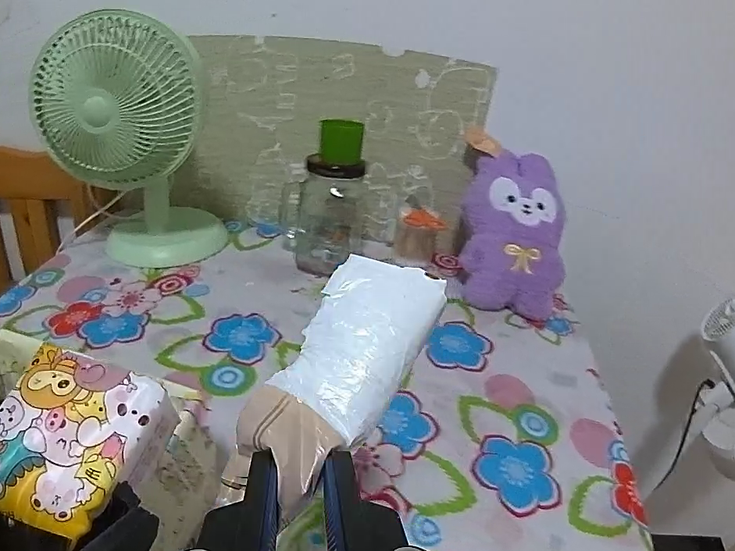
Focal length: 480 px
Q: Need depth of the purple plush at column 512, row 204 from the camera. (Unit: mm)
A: Around 533 mm
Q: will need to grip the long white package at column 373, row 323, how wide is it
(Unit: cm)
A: Around 3.2 cm
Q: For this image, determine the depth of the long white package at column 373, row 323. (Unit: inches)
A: Around 5.6 in
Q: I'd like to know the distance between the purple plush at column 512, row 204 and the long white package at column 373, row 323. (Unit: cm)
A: Around 48.9 cm
